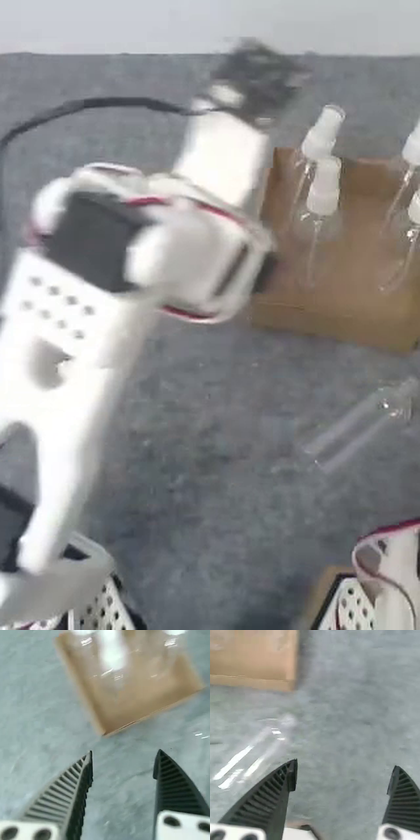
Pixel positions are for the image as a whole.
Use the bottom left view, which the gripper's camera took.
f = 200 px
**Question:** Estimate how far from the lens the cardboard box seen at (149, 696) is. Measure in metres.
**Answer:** approx. 0.313 m

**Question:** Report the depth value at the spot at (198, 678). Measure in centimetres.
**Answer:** approx. 28.9 cm

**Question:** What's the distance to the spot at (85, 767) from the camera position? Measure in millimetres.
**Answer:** approx. 116 mm

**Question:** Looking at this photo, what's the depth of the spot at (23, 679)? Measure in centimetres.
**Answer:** approx. 32.8 cm

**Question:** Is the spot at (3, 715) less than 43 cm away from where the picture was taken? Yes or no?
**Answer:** yes

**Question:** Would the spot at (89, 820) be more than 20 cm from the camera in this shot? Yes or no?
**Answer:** yes

